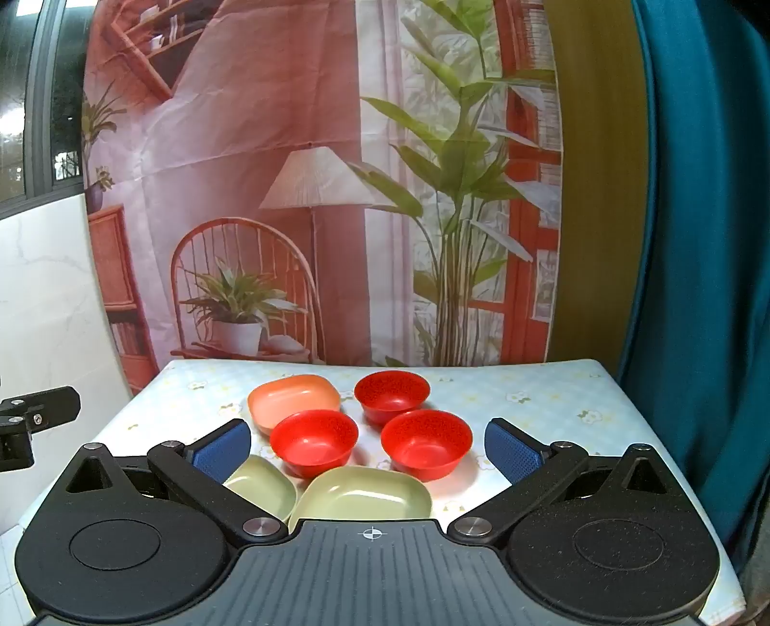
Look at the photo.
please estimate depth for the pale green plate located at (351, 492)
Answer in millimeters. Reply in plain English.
In camera coordinates, the pale green plate located at (351, 492) has a depth of 415 millimeters.
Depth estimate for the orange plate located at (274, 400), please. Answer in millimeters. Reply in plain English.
The orange plate located at (274, 400) has a depth from the camera of 603 millimeters.
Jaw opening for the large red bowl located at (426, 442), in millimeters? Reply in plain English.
The estimated width of the large red bowl located at (426, 442) is 110 millimeters.
